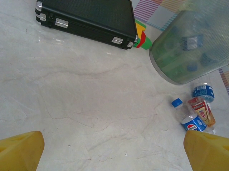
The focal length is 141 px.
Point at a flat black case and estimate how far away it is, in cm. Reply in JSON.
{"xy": [86, 18], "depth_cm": 38.2}
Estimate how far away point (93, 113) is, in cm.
34.4
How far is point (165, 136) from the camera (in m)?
0.41
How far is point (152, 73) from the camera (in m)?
0.50
